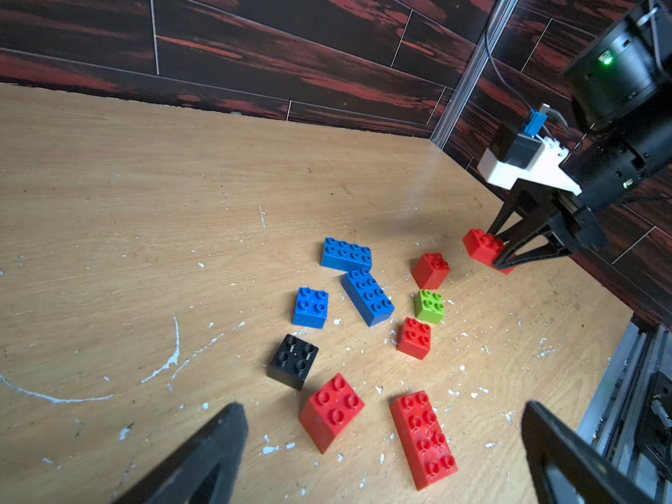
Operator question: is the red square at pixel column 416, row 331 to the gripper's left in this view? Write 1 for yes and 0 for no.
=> 0
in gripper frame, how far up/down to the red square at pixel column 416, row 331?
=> The up/down offset of the red square at pixel column 416, row 331 from the tool axis, in the end effector's frame, is 12.4 centimetres down.
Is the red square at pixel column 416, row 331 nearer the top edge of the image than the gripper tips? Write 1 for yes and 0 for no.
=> 1.
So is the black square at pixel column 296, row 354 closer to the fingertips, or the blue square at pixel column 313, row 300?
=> The black square is the nearer one.
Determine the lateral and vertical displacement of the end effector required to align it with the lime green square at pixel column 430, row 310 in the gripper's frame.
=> It's 6.9 centimetres right and 12.5 centimetres down in the gripper's frame.
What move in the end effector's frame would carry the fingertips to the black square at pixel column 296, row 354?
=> In the end effector's own frame, reaching the black square at pixel column 296, row 354 takes a move of 6.6 centimetres left, 9.3 centimetres down and 11.7 centimetres forward.
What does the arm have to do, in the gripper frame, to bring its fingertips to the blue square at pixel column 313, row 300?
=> The fingertips will meet the blue square at pixel column 313, row 300 after a gripper-frame move of 6.1 centimetres left, 8.0 centimetres down and 17.2 centimetres forward.
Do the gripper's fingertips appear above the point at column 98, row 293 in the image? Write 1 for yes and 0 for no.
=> 0.
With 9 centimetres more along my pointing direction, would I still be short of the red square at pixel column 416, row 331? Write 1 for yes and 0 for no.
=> 1
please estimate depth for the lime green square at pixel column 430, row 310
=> 34.2 centimetres, roughly.
